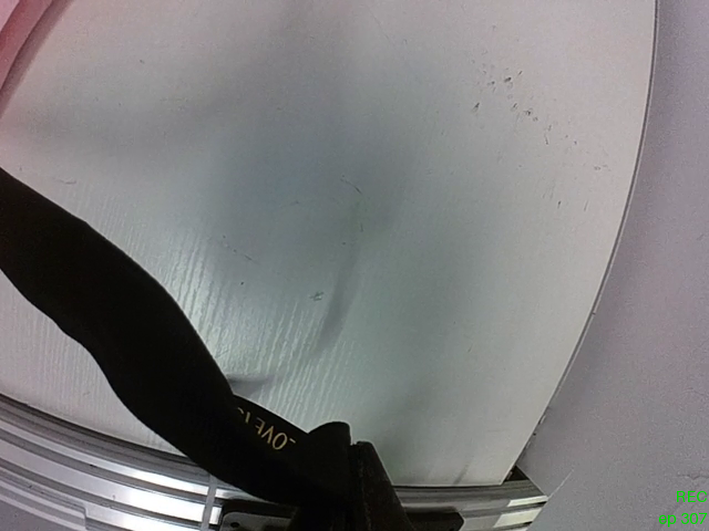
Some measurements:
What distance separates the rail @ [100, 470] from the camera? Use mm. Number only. 188
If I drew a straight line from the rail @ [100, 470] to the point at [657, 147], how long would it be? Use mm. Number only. 503
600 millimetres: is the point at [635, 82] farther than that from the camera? No
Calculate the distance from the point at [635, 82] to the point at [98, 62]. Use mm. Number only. 398
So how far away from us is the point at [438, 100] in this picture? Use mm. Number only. 203
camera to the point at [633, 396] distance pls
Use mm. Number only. 236
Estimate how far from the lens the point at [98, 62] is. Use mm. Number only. 152
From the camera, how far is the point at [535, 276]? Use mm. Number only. 248
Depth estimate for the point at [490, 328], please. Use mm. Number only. 247
